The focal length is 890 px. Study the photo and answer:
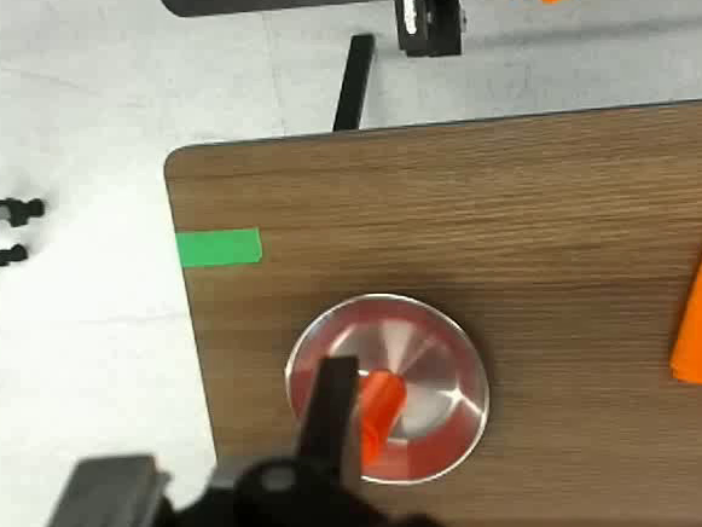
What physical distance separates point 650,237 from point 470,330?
0.137 meters

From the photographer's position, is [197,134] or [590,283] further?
[197,134]

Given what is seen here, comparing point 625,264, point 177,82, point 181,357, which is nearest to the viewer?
point 625,264

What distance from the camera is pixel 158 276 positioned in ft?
4.869

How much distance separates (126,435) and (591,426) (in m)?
1.154

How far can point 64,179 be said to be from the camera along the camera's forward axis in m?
1.480

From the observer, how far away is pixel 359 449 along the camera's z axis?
137mm

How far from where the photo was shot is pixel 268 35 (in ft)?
4.326

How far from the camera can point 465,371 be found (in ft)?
1.955

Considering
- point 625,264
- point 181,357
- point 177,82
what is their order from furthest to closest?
point 181,357 > point 177,82 > point 625,264

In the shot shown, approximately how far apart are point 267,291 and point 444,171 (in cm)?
15.3

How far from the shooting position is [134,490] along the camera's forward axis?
0.113 m

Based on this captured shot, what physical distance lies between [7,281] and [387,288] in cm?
112.6

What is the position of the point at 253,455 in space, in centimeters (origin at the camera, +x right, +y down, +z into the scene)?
(-7.2, 14.3, 66.7)

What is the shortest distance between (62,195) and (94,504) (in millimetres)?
1448

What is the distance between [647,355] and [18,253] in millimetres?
1192

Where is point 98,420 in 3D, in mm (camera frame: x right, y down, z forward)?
(-437, 275, 1602)

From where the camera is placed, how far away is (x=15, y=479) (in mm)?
1690

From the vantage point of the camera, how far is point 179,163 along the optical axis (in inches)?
24.61

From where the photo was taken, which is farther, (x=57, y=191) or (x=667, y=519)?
(x=57, y=191)

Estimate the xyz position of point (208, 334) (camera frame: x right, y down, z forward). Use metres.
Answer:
(-0.101, 0.051, 0.654)

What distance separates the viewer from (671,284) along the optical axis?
561 millimetres

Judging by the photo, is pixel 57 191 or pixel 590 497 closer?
pixel 590 497
